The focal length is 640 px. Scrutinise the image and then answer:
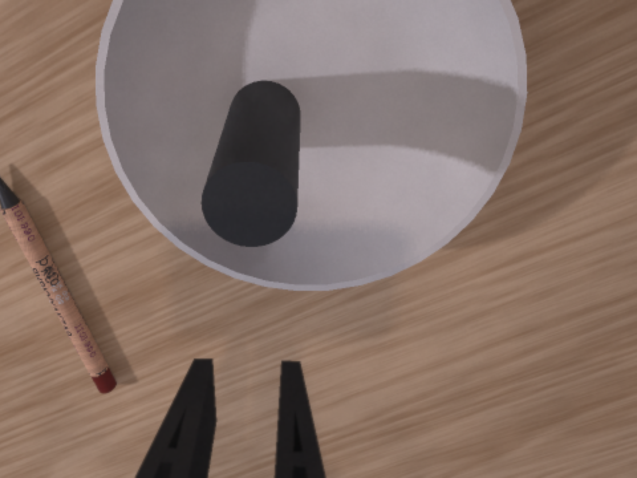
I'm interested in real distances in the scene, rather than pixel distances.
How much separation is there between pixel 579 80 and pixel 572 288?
0.10 metres

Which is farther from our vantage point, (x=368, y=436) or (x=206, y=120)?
(x=368, y=436)

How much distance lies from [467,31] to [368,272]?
9.8 cm

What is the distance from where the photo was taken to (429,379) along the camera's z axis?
33.3 centimetres

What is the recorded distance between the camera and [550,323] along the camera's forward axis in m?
0.32

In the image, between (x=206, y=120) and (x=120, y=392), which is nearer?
(x=206, y=120)

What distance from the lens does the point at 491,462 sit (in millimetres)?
366

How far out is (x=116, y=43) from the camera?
21.2 centimetres

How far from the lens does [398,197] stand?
10.36 inches

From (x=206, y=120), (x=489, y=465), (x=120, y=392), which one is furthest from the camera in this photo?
(x=489, y=465)

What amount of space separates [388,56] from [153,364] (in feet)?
0.63

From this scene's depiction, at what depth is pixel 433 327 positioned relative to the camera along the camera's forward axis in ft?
1.04

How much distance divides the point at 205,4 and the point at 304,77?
0.05 m

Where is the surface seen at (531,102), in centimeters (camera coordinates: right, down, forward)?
(8.4, -5.4, 25.8)

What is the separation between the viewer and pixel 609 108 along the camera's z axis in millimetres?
260

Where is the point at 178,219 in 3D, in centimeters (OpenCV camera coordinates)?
(-5.5, -0.8, 25.0)

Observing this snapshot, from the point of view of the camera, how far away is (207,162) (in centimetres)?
25.9
